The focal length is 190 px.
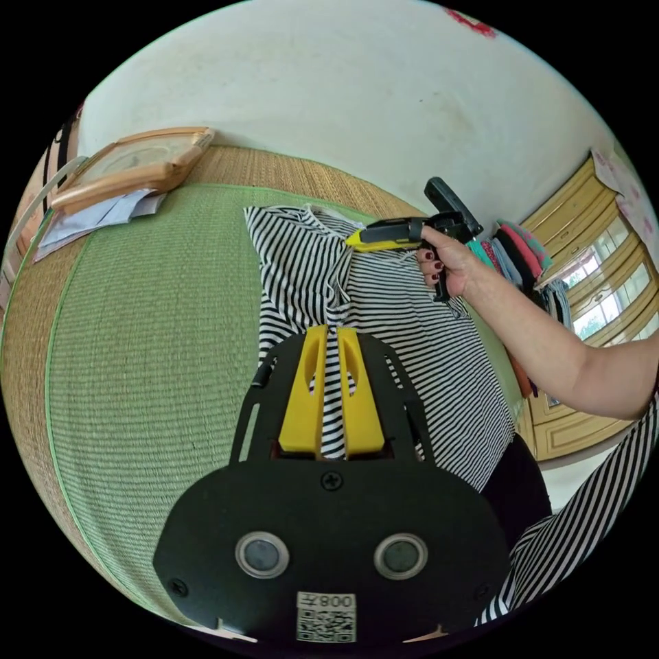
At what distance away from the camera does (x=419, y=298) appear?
1.237ft

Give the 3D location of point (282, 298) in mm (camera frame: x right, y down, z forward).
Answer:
(-61, -45, 227)

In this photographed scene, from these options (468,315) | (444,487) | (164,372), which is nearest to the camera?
(444,487)

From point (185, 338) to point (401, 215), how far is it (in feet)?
2.337

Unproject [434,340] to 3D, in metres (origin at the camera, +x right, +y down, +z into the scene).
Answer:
(0.196, 0.009, 0.343)

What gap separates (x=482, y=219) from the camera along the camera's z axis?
2.789ft

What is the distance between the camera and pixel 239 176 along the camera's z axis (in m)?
0.304

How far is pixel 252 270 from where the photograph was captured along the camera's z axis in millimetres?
234

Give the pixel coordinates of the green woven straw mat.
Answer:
(151, 329)

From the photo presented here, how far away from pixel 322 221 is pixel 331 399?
32.1 cm

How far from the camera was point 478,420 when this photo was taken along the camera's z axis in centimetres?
30.9

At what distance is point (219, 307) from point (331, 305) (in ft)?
0.469

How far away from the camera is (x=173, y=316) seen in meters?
0.167

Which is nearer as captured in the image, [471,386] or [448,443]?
[448,443]

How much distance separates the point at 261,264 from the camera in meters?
0.235

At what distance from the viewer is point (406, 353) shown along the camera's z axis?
29.1 cm

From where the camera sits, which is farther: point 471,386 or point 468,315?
point 468,315

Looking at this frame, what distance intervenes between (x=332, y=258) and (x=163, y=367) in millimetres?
275
